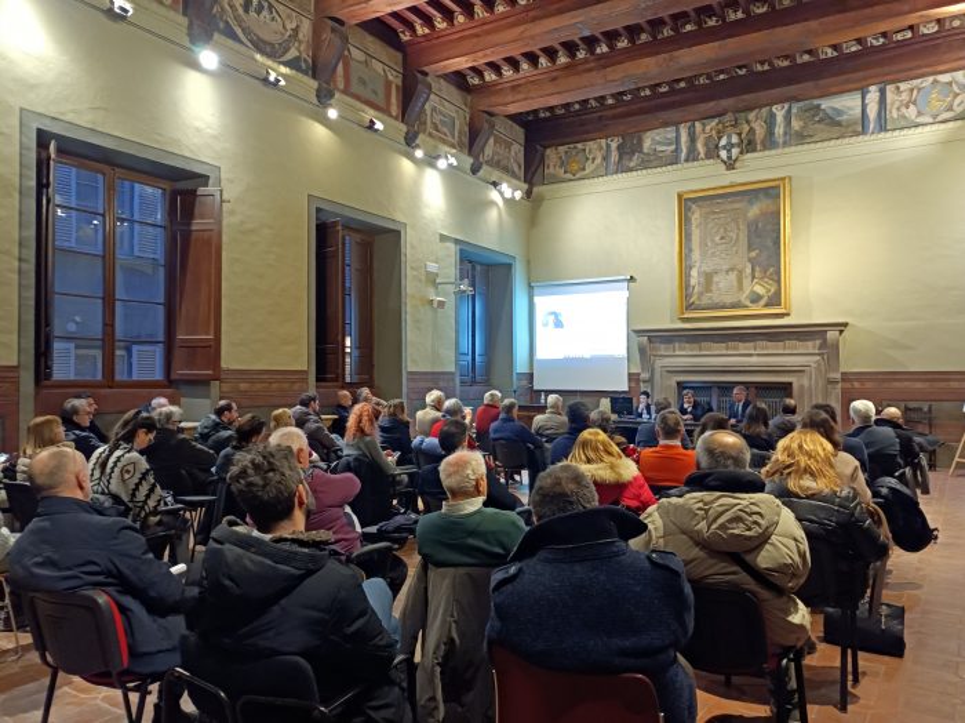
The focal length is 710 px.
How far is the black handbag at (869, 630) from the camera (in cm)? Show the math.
Endpoints: (823, 620), (905, 631)
Actual size ≈ 41.3 cm
Apparent size = √((905 - 823)² + (631 - 620)²) = 83 px
Depth = focal length · actual size / apparent size = 710 · 41.3 / 83 = 353.3 cm
